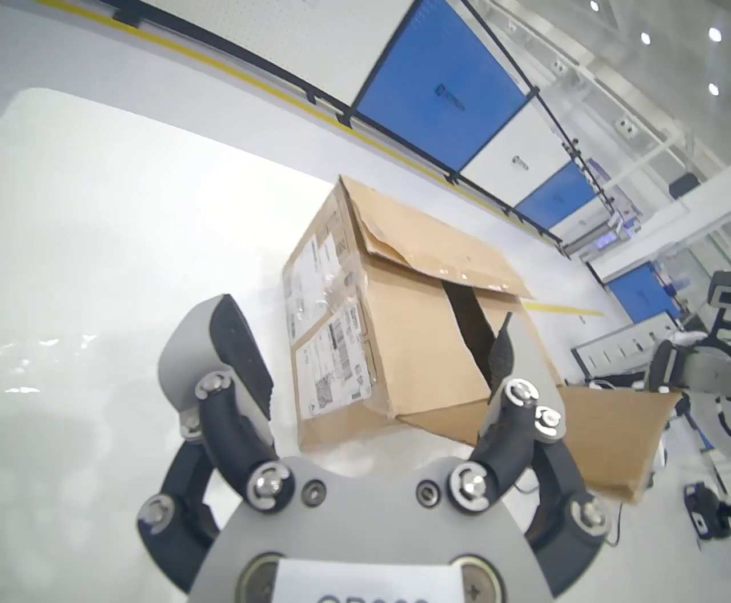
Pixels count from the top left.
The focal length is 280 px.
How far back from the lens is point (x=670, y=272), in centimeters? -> It's roughly 452.9cm from the lens.
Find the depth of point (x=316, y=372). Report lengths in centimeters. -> I'd estimate 26.3cm.
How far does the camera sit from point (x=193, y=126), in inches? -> Somewhere near 51.5in.
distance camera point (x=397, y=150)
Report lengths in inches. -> 103.3in, roughly.
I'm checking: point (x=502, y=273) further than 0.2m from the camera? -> yes
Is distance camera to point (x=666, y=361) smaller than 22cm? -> no
